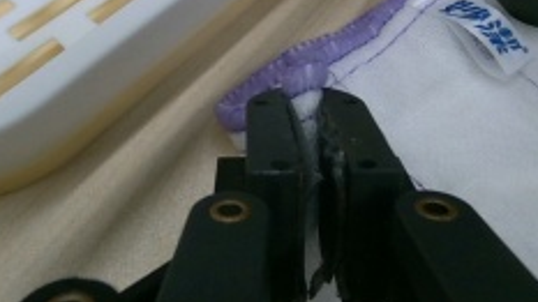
A gripper closing on the small white label needs an opening of about one centimetre.
The camera is separated from the small white label by eleven centimetres.
